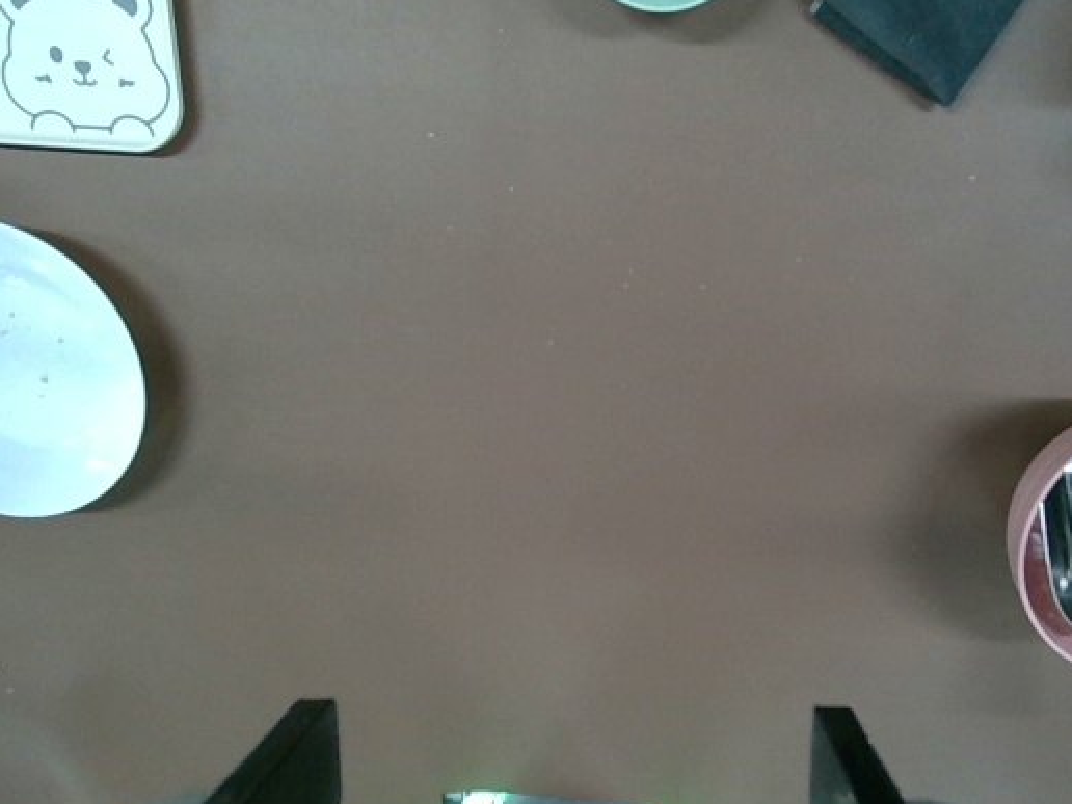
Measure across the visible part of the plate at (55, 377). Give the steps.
True size ≈ 20.2 cm
Edge pixels: (55, 250), (55, 514)
Apparent size = 514 − 250 = 264 px
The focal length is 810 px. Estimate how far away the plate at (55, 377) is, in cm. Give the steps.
Distance = focal length × true size / apparent size = 810 × 20.2 / 264 = 62.0 cm
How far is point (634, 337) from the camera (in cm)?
59.2
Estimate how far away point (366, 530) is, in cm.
64.6
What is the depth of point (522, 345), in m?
0.597
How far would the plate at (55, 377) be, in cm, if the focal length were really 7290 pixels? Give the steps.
Distance = focal length × true size / apparent size = 7290 × 20.2 / 264 = 557.8 cm
